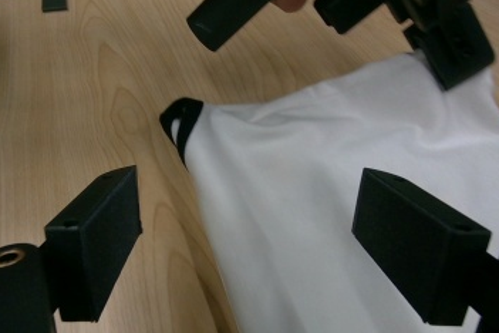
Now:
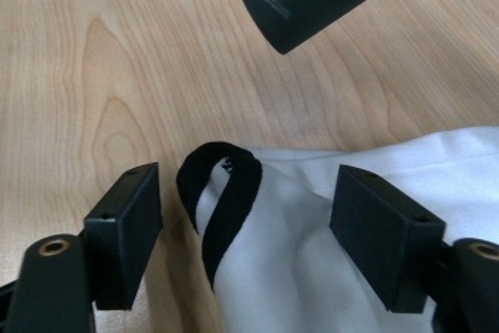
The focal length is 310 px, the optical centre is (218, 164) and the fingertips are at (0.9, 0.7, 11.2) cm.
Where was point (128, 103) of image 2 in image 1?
[130, 90]
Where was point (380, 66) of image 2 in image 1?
[292, 61]
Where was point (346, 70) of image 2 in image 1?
[270, 65]
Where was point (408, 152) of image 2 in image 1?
[295, 98]
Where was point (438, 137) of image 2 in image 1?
[310, 88]
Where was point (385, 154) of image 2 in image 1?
[283, 100]
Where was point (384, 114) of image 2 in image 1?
[294, 87]
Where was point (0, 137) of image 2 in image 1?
[52, 113]
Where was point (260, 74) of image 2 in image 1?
[214, 70]
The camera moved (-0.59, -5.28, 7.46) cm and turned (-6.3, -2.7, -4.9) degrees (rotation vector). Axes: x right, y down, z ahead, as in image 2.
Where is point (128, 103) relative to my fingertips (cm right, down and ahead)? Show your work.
Same point in image 1: (130, 90)
Lens distortion: small
Corrected for the turn = (130, 90) rotated by (6.3, 2.7, 4.9) degrees = (151, 47)
Shift in y = 47 - 103 = -56 px
Pixels from centre = 47 - 164 = -117 px
Depth = (focal length * move down - pixels from centre * move ahead) / shift = (310 * (-5.28) - (-117) * 7.46) / (-56) = (-1636.8 - (-872.82)) / (-56) = -763.98 / (-56) = 13.6 cm
Right of the camera = (x - centre x) * depth / focal length = (128 - 218) * 13.6 / 310 = -3.9 cm
Down from the camera = (y - centre y) * depth / focal length = (103 - 164) * 13.6 / 310 = -2.7 cm
From the fingertips = (right, down, depth) - fingertips = (-3.9, -2.7, 13.6) - (0.9, 0.7, 11.2) = (-4.8, -3.4, 2.4) cm
If I closed now, would that point be between the fingertips? no
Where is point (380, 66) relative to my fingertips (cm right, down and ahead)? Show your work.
Same point in image 1: (292, 61)
Lens distortion: small
Corrected for the turn = (292, 61) rotated by (6.3, 2.7, 4.9) degrees = (322, 28)
Shift in x = 322 - 380 = -58 px
Pixels from centre = 322 - 218 = 104 px
Depth = (focal length * move right - pixels from centre * move ahead) / shift = (310 * (-0.59) - 104 * 7.46) / (-58) = (-182.9 - 775.84) / (-58) = -958.74 / (-58) = 16.5 cm
Right of the camera = (x - centre x) * depth / focal length = (380 - 218) * 16.5 / 310 = 8.6 cm
Down from the camera = (y - centre y) * depth / focal length = (66 - 164) * 16.5 / 310 = -5.2 cm
From the fingertips = (right, down, depth) - fingertips = (8.6, -5.2, 16.5) - (0.9, 0.7, 11.2) = (7.7, -5.9, 5.3) cm
If I closed now, would that point be between the fingertips? no
